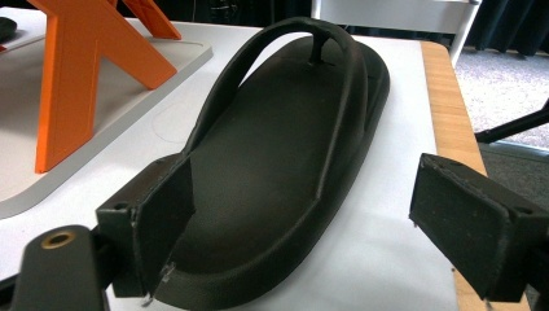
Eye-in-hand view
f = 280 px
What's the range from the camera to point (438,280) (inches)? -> 5.1 in
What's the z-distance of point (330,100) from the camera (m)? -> 0.215 m
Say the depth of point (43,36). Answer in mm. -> 368 mm
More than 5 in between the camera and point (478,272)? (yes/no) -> no
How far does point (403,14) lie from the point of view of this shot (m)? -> 1.409 m
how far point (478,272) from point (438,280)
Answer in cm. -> 7.0 cm
